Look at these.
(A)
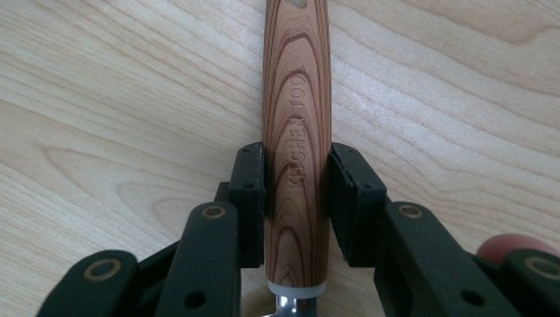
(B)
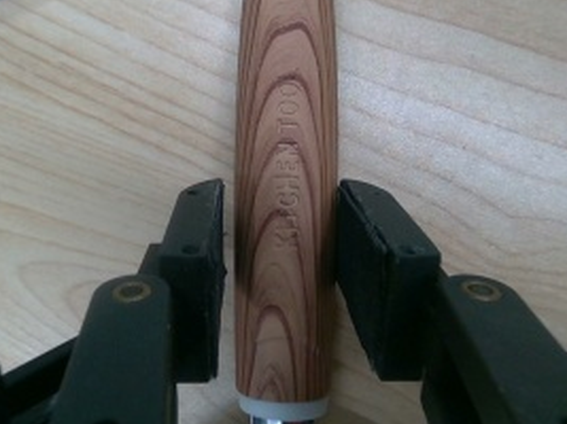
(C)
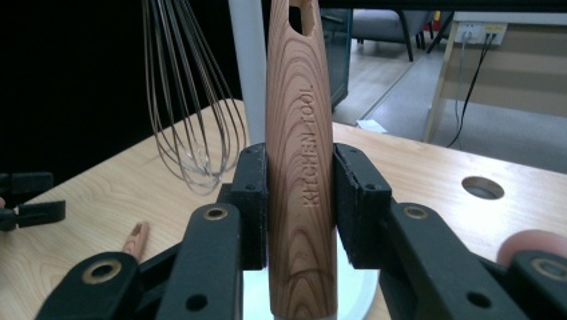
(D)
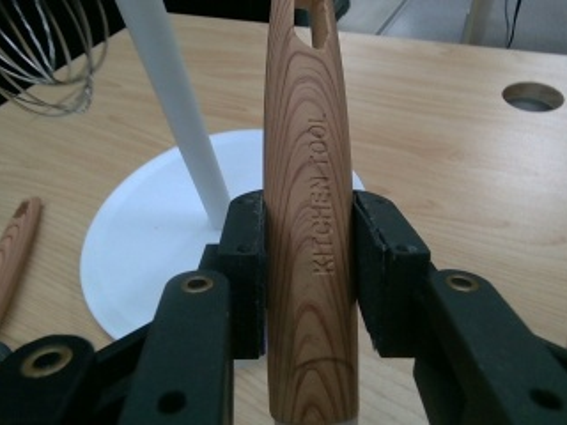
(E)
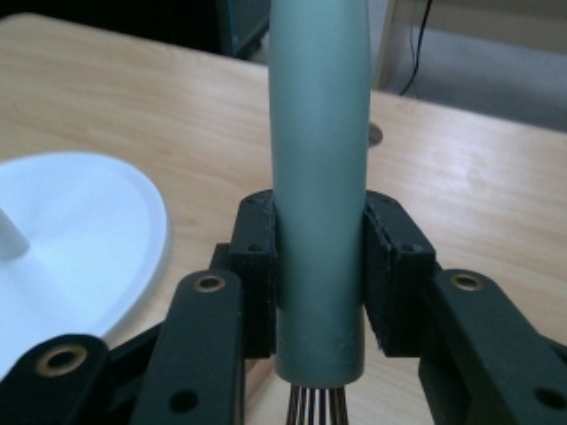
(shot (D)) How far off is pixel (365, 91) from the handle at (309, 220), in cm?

33.0 cm

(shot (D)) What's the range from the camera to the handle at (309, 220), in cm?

9.0 cm

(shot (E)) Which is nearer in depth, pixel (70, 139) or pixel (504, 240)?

pixel (504, 240)

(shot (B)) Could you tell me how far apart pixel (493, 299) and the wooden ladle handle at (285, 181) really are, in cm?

4.1 cm

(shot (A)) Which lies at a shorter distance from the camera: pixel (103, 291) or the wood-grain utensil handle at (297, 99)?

pixel (103, 291)

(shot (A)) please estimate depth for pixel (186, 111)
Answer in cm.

10.8 cm

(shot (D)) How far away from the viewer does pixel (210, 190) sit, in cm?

24.8 cm

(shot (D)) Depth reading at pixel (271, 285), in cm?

9.2 cm

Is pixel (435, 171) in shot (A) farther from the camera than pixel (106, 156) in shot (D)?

no

